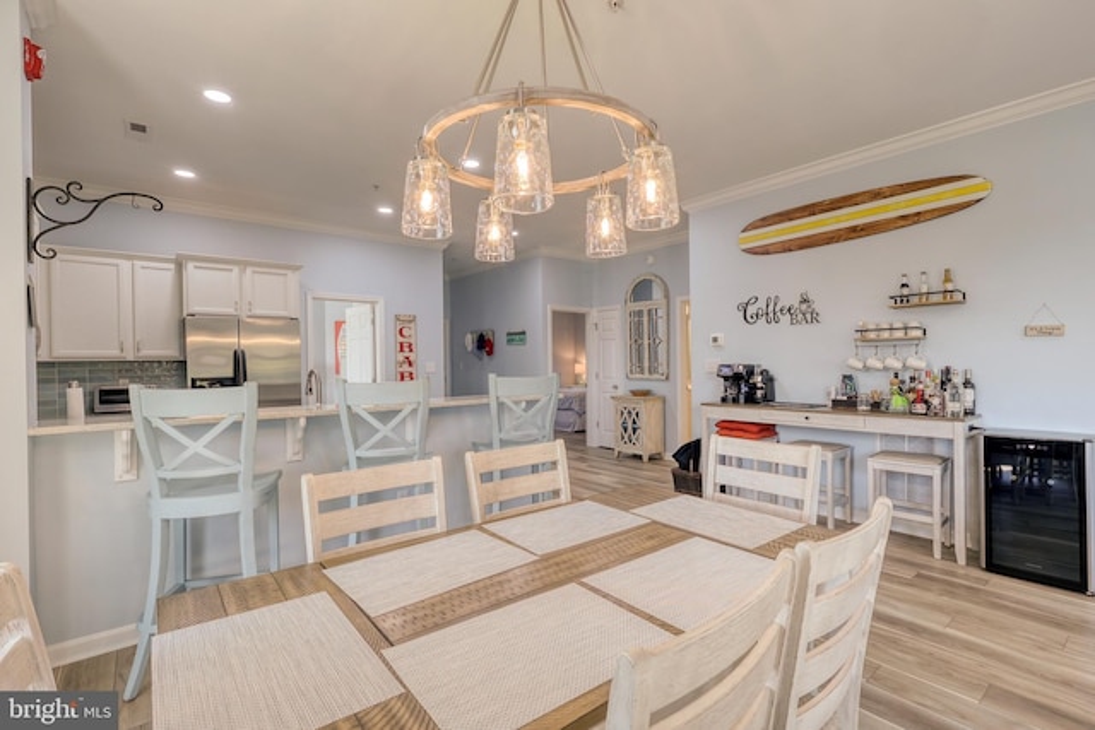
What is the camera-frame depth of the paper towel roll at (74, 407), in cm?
229.3
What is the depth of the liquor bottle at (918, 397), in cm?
343.4
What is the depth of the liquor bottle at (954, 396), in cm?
331.9
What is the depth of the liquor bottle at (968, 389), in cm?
326.7
